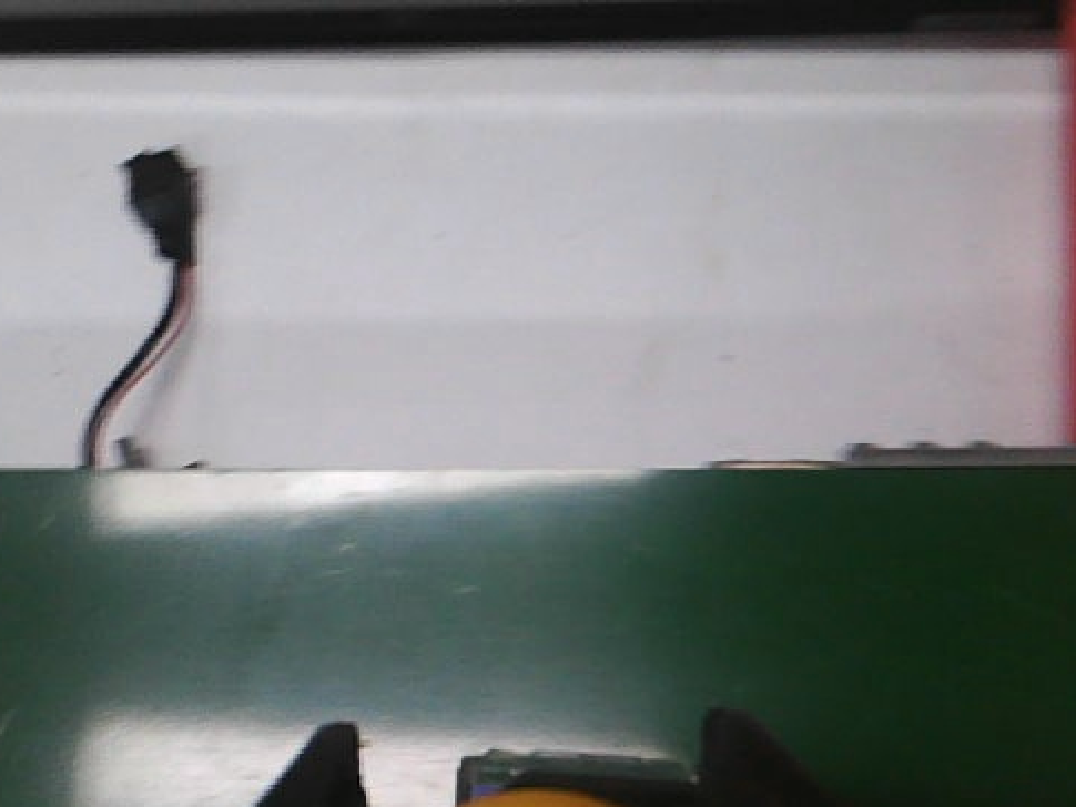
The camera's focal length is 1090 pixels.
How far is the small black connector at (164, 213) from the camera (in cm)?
38.0
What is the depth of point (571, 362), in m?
0.359
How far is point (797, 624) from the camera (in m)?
0.261
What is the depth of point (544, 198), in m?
0.377
